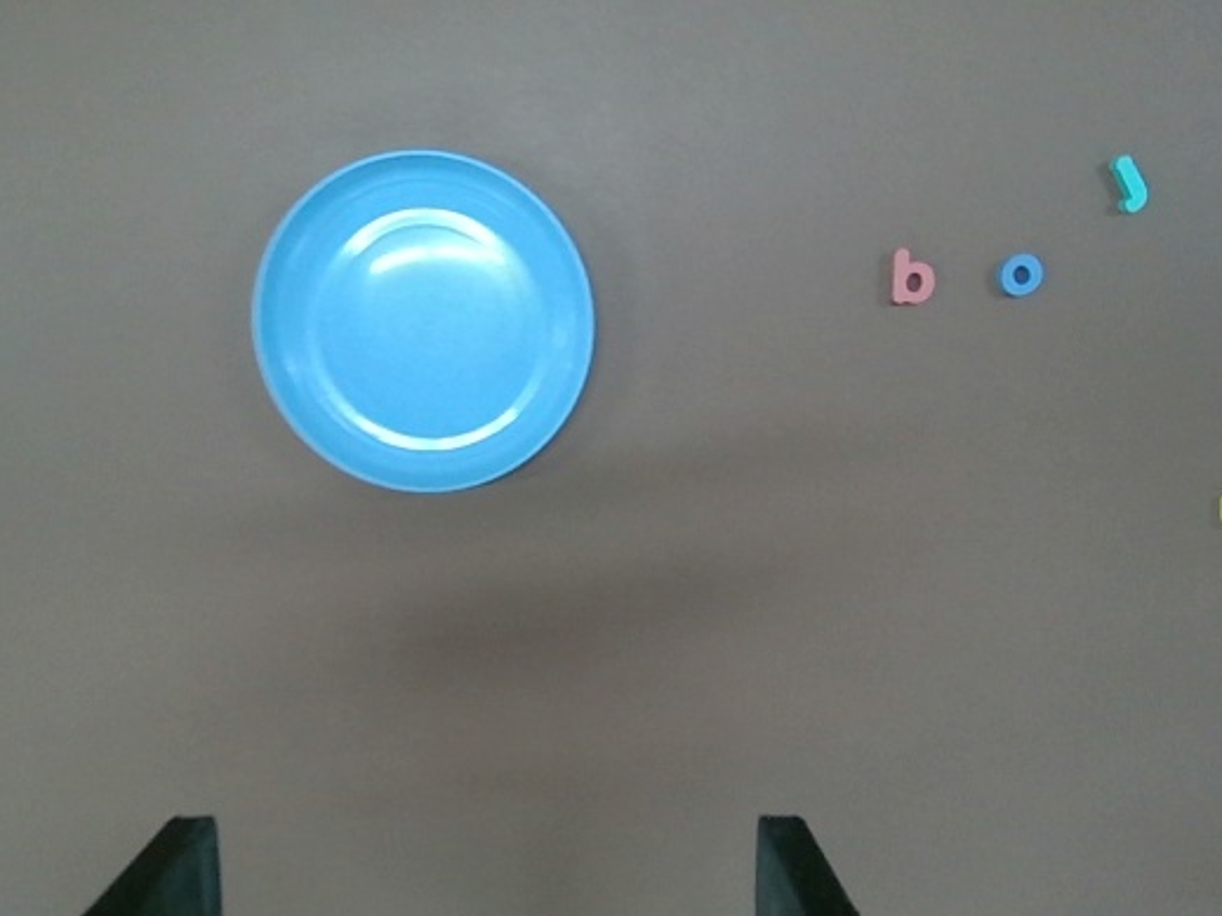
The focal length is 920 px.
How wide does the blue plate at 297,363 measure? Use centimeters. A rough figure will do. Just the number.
20
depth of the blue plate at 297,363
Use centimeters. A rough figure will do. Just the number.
54
